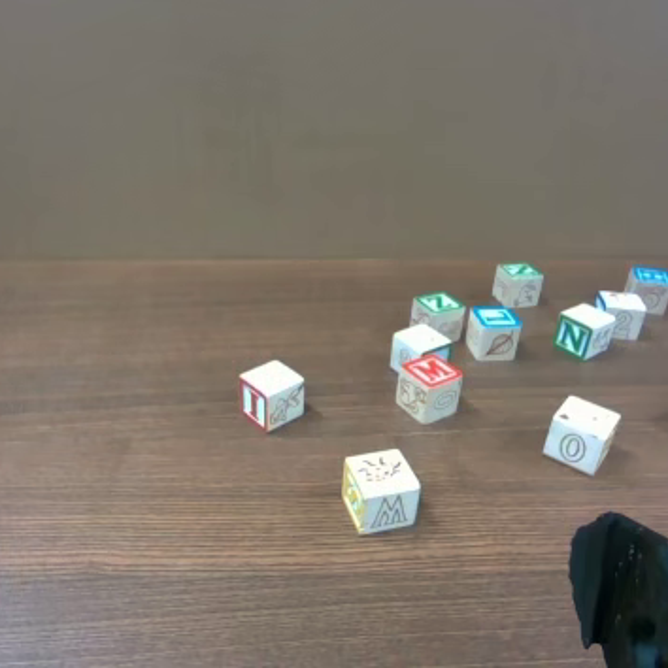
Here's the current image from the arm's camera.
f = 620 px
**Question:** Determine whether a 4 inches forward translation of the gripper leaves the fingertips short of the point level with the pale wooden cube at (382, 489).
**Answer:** Yes

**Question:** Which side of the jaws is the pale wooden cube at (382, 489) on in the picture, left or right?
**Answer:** Right

